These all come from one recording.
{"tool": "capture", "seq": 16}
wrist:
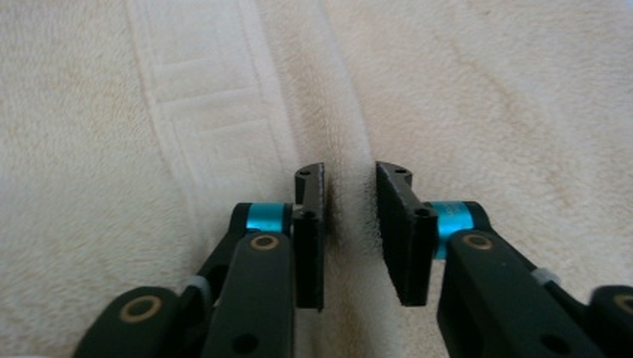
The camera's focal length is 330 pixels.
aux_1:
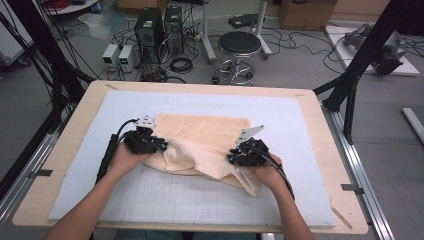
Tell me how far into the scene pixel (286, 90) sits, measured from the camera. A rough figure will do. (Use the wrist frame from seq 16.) Around 5 inches.
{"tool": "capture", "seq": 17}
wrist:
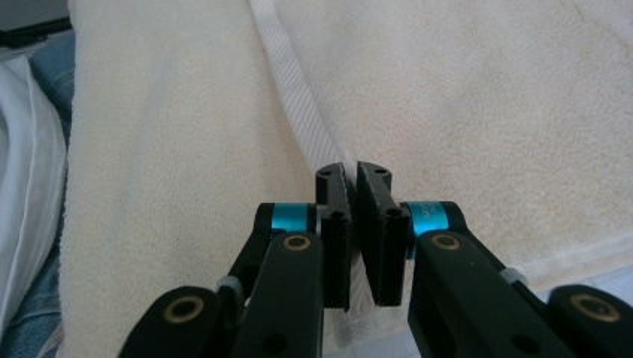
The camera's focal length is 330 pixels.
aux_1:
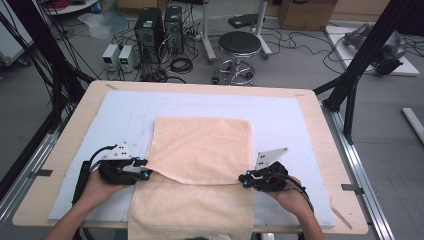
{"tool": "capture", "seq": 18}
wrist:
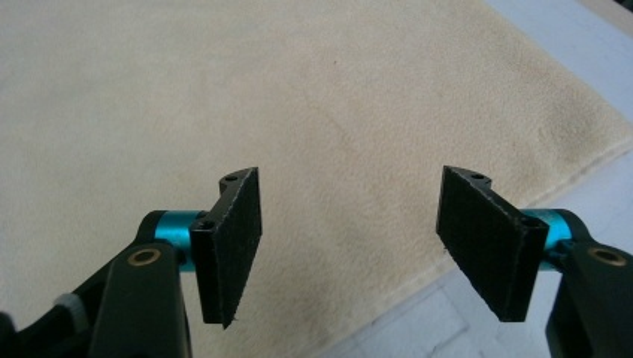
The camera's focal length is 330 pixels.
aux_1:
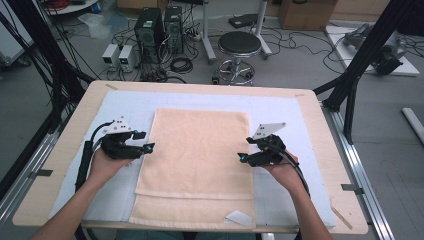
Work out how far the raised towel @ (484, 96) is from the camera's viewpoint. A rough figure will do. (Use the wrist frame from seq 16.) Around 6 inches.
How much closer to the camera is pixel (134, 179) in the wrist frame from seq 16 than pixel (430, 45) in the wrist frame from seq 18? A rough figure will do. 5 inches.
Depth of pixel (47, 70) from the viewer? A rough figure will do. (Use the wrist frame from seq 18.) Around 8 inches.
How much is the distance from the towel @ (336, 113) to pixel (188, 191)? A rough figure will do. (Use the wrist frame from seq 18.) Around 4 inches.
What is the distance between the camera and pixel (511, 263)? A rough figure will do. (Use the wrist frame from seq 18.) Around 3 inches.
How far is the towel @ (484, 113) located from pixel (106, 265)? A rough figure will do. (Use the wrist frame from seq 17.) Around 7 inches.
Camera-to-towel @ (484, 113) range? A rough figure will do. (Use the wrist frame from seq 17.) Around 6 inches.
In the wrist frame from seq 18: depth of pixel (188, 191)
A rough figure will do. Around 7 inches.
